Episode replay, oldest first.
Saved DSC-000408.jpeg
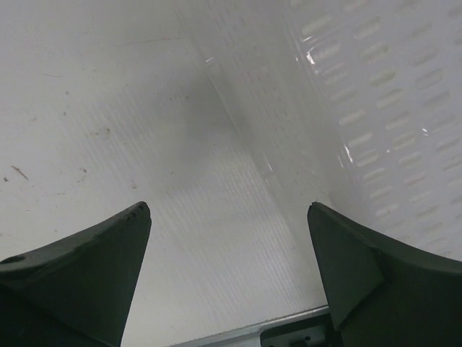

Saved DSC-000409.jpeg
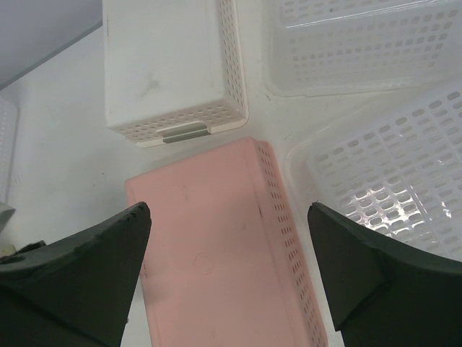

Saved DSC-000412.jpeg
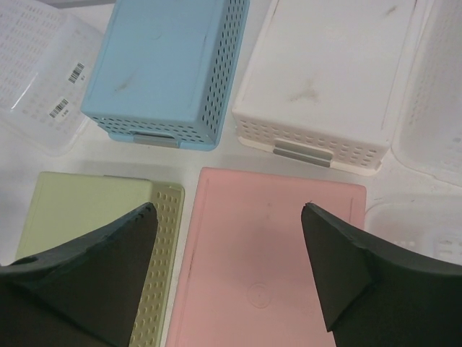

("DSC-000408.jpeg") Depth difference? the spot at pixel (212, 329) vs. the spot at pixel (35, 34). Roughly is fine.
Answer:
About 4 inches.
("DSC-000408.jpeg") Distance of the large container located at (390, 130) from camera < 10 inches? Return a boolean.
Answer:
True
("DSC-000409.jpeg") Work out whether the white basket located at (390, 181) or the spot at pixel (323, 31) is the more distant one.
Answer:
The white basket located at (390, 181).
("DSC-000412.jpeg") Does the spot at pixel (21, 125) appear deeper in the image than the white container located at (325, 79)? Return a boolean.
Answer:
True
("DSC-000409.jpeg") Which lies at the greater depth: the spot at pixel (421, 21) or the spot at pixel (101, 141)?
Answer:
The spot at pixel (101, 141).
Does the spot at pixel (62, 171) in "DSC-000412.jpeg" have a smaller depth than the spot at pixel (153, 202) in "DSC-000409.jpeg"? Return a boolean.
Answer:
False
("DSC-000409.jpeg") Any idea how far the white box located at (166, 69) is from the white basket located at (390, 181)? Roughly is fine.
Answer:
About 13 inches.
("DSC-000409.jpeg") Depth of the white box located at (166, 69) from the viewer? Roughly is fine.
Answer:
About 15 inches.
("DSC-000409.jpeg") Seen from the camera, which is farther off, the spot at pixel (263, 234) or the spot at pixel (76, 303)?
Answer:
The spot at pixel (263, 234).
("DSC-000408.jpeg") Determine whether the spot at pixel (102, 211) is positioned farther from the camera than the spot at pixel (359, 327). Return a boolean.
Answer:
True
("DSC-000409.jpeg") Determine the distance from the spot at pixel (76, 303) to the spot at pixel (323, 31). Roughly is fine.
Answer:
About 13 inches.
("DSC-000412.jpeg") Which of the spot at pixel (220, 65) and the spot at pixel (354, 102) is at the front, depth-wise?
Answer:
The spot at pixel (354, 102).
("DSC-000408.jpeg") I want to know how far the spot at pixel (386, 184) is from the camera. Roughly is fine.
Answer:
About 9 inches.
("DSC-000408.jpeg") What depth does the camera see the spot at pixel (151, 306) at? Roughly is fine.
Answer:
About 11 inches.
